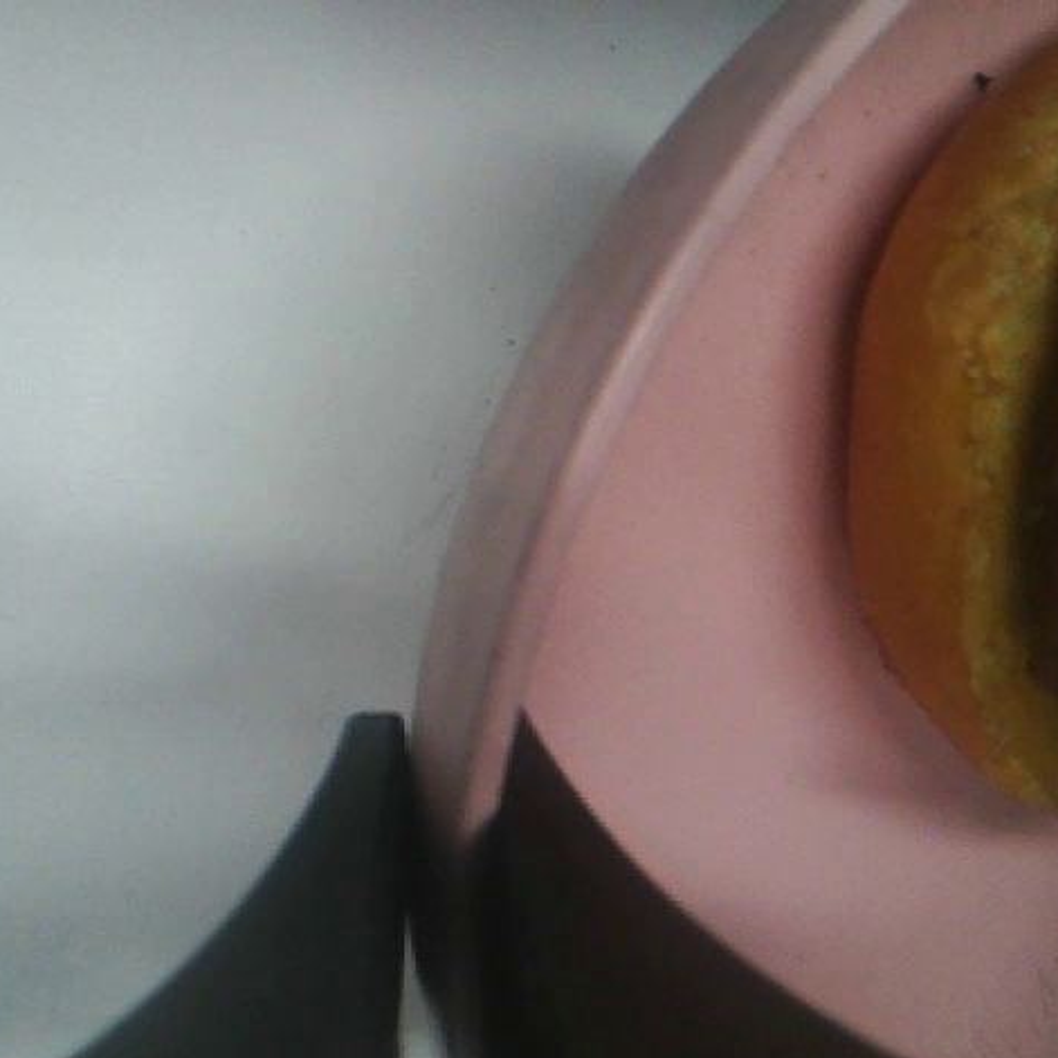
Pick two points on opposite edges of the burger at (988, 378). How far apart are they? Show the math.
Real size ≈ 7.6 cm
Opposite edges: (988, 84), (988, 773)
Size in the image = 773 - 84 = 689 px
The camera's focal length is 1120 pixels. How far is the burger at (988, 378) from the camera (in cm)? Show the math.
Depth = focal length × real size / size in the image = 1120 × 7.6 / 689 = 12.4 cm
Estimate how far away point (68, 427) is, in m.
0.190
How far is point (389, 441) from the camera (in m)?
0.224
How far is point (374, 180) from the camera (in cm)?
21.2
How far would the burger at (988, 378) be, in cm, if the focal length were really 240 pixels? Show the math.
Depth = focal length × real size / size in the image = 240 × 7.6 / 689 = 2.6 cm
